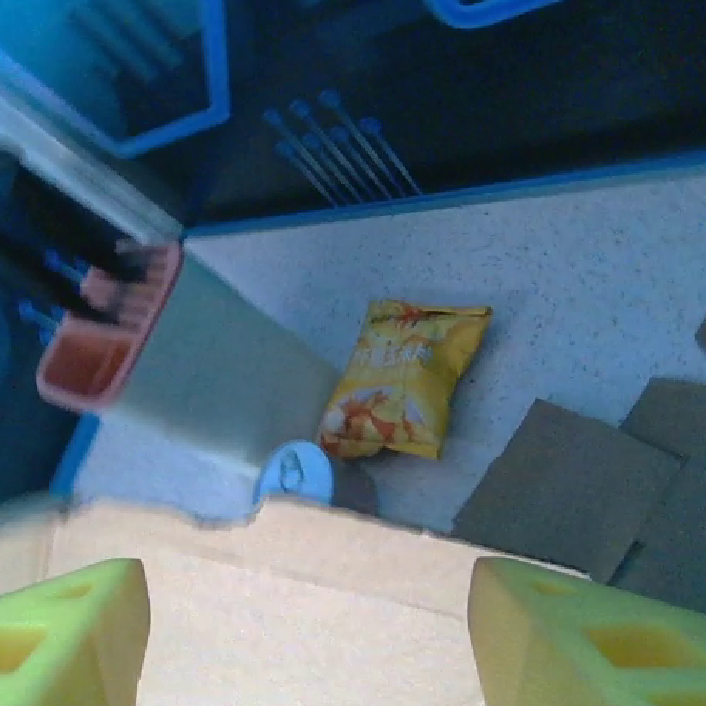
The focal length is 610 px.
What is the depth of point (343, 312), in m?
0.582
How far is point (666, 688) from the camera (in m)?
0.058
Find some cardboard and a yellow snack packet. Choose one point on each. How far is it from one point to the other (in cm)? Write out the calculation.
Cardboard: at (305, 617), depth ~ 16.6 cm
Yellow snack packet: at (391, 400), depth ~ 45.4 cm
Gap in the image plane ~ 8.0 cm
Depth gap = 45.4 - 16.6 = 28.8 cm
Distance = sqrt(gap in the image plane**2 + depth gap**2) = sqrt(8.0**2 + 28.8**2) = 29.9 cm
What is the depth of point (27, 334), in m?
0.776
